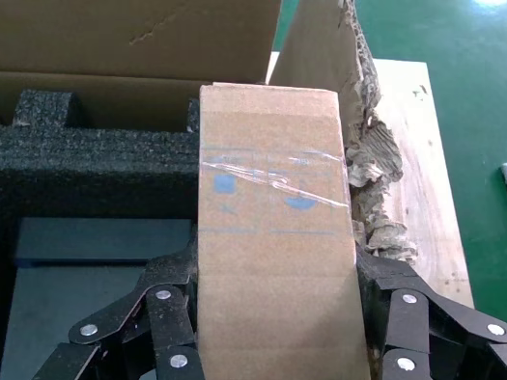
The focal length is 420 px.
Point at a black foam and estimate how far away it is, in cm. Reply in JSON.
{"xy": [42, 168], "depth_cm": 32.1}
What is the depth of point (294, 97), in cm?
15.6
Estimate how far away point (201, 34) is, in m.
0.321
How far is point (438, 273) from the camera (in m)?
1.151
